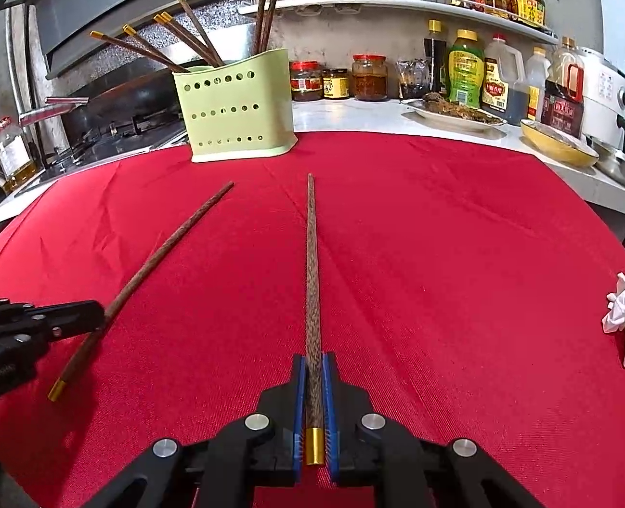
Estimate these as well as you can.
Which object, the point at (x=405, y=80) or the point at (x=500, y=155), has more distance to the camera?
[a] the point at (x=500, y=155)
[b] the point at (x=405, y=80)
[b] the point at (x=405, y=80)
What is the distance between the point at (x=160, y=124) and the point at (x=500, y=155), measured point to point?
[a] 736 mm
[b] 430 mm
[a] 736 mm
Tell me the distance between the camera and the point at (x=412, y=242).
[a] 112 mm
[b] 199 mm
[c] 353 mm
[b] 199 mm
how far is the point at (x=494, y=403) from the point at (x=204, y=435) in real life
[a] 132 mm
[b] 257 mm
[c] 68 mm
[d] 500 mm
[a] 132 mm
Now determine: the point at (x=379, y=203) or the point at (x=204, y=435), which is farther from the camera?
[a] the point at (x=379, y=203)
[b] the point at (x=204, y=435)
[a] the point at (x=379, y=203)
Of the point at (x=494, y=403) and the point at (x=160, y=124), which has the smaller depth?
[a] the point at (x=494, y=403)
[b] the point at (x=160, y=124)
[a] the point at (x=494, y=403)
